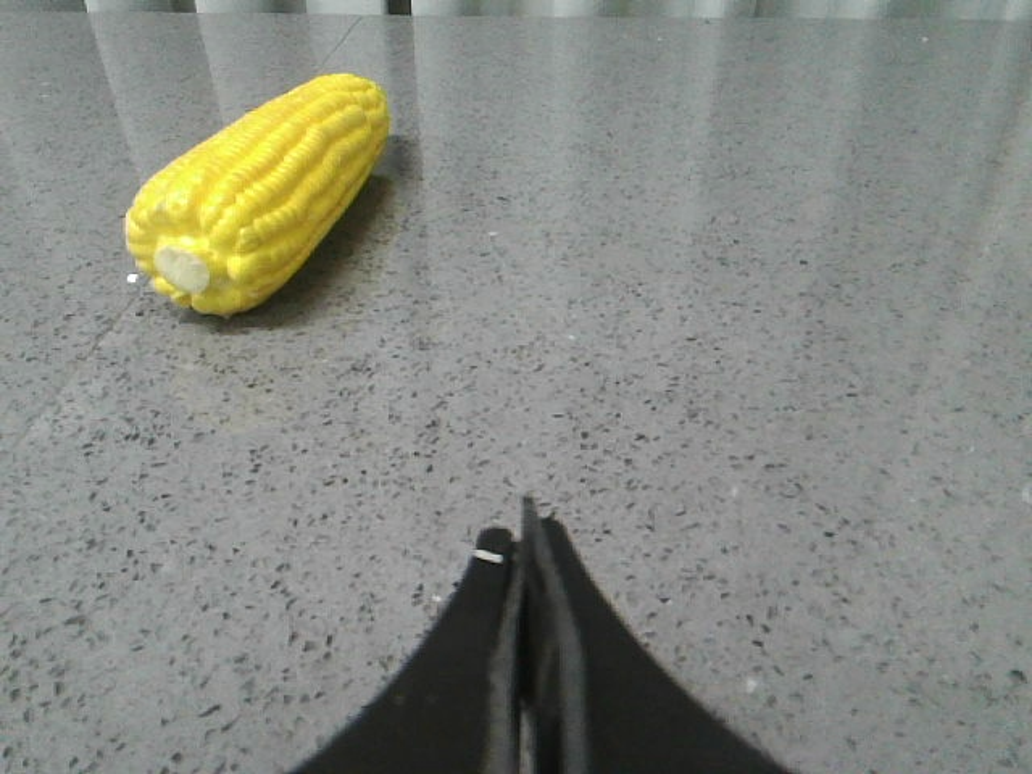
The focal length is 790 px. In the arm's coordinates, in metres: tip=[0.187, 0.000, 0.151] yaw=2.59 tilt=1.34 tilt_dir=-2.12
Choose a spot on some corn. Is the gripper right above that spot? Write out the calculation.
Corn: pixel (231, 218)
Going straight down, the gripper lands at: (540, 758)
Error right in the picture ≈ -0.086 m
Error up in the picture ≈ 0.141 m
Picture right, in the arm's axes = (cos(yaw), sin(yaw)) = (cos(2.59), sin(2.59)) = (-0.852, 0.524)
Picture up, in the arm's axes = (-sin(yaw), cos(yaw)) = (-0.524, -0.852)
Move = error right · picture right + error up · picture up = -0.086 · (-0.852, 0.524) + 0.141 · (-0.524, -0.852) = (-0.001, -0.165) m
New position = tip + move = (0.187, 0.000) + (-0.001, -0.165) = (0.186, -0.165) m
Length of the move = √((-0.001)² + (-0.165)²) = 0.165 m
Lined up (within 0.02 m)? 0.165 ≥ 0.02, so no
